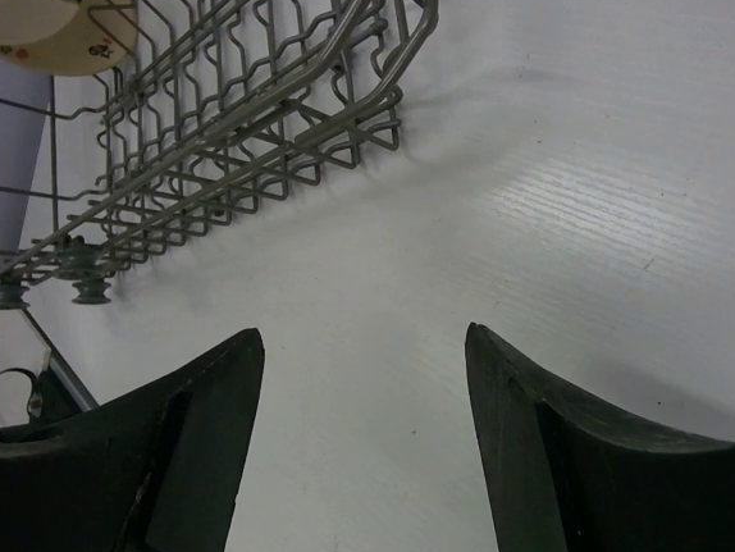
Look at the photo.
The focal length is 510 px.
**How far away from the viewer does the spot at (325, 123) sit? Answer in a sentence.**
It's about 8.7 inches away.

**Camera-to-spot at (90, 147) range? Tell me briefly.**
About 19.9 inches.

**how far is the spot at (658, 32) from the spot at (62, 201) in real life
Tell me briefly.**
approx 22.1 inches

**Check which of the spot at (62, 201) and the spot at (555, 165) is farther from the camera. Answer in a sentence.**
The spot at (62, 201) is further away.

**What distance separates the spot at (259, 306) from the camera? Tell me briefly.**
13.1 inches or so.

**How far back from the spot at (549, 388) is the spot at (658, 32) along the optical axis? Tell me briefly.**
Around 3.9 inches deeper.

